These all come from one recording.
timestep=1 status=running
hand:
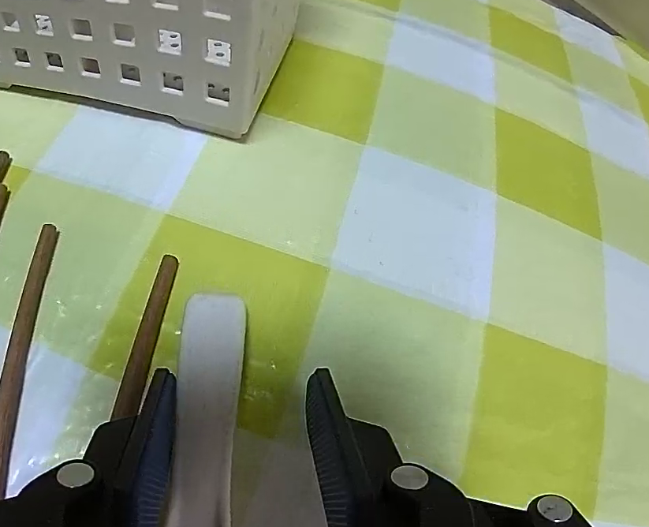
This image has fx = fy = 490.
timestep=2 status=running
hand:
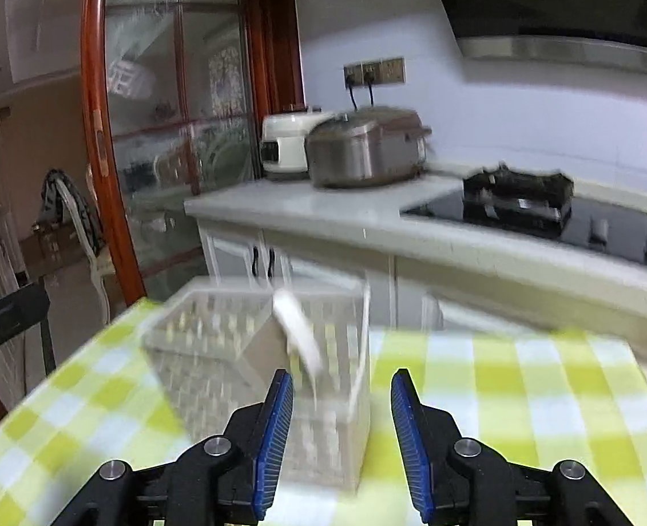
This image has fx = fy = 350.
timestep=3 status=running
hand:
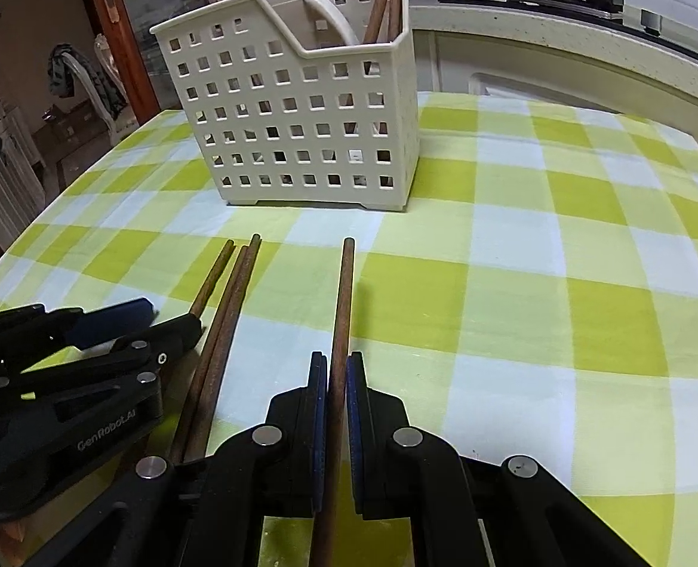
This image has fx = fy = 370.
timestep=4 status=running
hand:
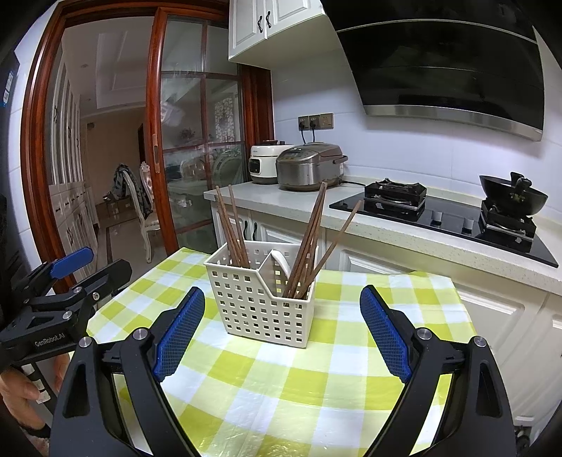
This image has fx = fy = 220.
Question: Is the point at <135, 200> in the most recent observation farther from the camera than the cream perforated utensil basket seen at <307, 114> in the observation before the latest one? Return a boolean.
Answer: true

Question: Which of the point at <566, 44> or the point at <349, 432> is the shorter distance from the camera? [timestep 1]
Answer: the point at <349, 432>

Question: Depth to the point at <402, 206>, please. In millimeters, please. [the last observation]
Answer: 652 mm

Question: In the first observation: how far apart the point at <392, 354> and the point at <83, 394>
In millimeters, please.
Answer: 92 mm

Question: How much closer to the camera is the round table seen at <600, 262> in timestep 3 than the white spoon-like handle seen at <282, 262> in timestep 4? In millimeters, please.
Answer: 146 mm

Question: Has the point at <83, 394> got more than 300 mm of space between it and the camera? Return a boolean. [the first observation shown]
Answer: false

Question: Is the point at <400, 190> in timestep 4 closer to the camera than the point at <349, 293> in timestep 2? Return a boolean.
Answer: false

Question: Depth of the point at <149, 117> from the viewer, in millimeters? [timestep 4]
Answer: 904 mm

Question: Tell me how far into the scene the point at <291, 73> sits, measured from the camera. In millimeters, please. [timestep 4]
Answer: 1163 mm

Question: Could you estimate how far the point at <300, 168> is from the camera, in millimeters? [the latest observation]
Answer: 897 mm

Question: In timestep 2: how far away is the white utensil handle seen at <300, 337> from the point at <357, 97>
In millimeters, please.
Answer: 1167 mm

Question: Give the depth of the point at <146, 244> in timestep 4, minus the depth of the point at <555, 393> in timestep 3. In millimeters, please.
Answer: 1902 mm

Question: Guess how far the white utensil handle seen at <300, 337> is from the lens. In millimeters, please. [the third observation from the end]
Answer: 249 mm

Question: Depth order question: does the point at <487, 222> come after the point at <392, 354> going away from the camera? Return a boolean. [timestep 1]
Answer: true

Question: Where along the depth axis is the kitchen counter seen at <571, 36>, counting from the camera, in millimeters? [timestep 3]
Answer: 308 mm

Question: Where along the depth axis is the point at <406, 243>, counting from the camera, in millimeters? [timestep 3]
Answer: 213 mm

